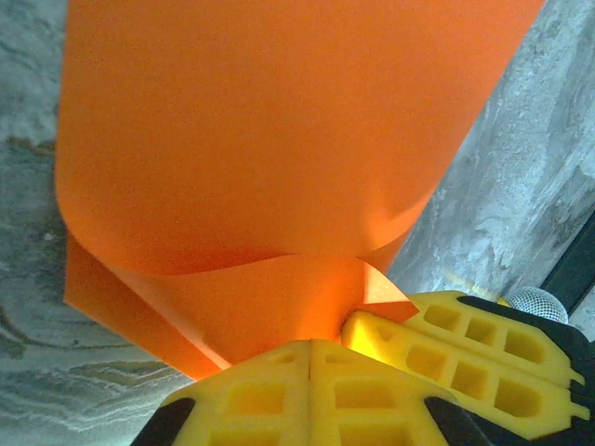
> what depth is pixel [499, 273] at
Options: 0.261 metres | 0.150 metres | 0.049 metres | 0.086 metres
0.261 metres
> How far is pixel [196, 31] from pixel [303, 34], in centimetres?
2.0 centimetres
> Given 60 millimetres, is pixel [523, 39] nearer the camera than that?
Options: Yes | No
No
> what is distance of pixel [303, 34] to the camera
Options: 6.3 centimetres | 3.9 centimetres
6.3 centimetres
